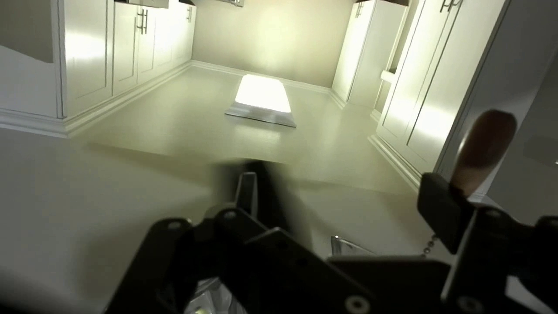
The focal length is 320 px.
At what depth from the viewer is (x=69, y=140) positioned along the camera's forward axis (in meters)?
1.380

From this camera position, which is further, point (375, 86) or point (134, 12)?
point (375, 86)

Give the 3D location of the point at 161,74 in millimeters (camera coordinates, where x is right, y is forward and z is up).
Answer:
(-1007, 2697, 699)

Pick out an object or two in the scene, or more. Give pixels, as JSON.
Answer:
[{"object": "wooden handle", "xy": [483, 150]}]

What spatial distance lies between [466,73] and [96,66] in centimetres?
180.7

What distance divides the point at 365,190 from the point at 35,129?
4.936 ft

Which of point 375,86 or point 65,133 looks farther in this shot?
point 375,86

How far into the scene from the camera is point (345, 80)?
3532mm

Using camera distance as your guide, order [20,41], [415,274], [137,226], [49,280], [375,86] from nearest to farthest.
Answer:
[415,274] < [49,280] < [137,226] < [20,41] < [375,86]

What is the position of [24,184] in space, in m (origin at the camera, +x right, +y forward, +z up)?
(-0.815, 1.016, -0.086)

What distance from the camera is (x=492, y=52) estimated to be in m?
1.438

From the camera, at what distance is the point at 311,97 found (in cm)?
339.3

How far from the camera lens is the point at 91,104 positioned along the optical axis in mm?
1604

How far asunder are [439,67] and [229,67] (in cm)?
261.3

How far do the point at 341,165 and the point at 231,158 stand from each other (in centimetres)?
62.5

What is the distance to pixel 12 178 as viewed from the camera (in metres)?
1.037

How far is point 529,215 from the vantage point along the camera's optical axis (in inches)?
55.18

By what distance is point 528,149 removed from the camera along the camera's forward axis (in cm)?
147.3
